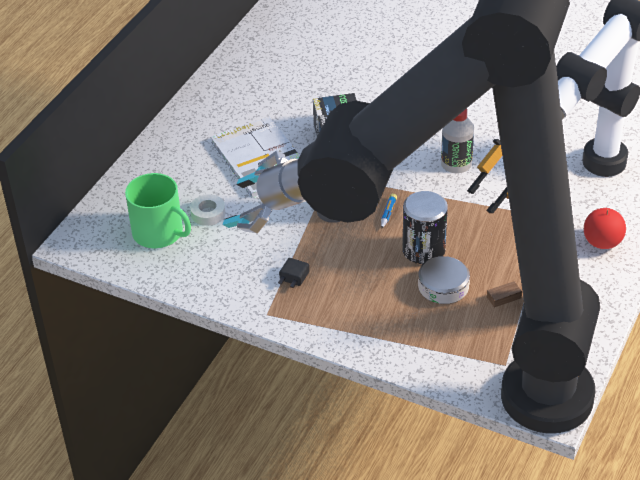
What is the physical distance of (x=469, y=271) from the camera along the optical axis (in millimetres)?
2388

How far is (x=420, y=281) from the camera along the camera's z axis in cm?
233.3

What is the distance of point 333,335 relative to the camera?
2293 mm

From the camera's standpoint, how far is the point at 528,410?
2127 millimetres

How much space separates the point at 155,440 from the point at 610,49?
1.42 m

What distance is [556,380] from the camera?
2063mm

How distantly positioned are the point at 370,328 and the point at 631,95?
61.9 cm

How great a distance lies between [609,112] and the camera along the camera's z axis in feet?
8.09

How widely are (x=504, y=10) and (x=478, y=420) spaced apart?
75.6cm

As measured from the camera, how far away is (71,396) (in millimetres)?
2734

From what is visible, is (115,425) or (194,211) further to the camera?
(115,425)

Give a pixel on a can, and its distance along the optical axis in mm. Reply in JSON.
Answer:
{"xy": [424, 226], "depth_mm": 2334}

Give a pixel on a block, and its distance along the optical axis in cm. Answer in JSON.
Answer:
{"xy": [504, 294], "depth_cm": 232.4}

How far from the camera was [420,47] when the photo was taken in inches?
112.02

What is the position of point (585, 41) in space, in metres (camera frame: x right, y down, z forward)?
(0.536, -0.401, 2.845)

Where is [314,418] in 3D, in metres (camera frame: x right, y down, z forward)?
(-0.013, 0.406, 3.203)

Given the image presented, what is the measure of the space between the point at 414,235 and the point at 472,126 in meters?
0.28

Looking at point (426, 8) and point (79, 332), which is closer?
point (79, 332)
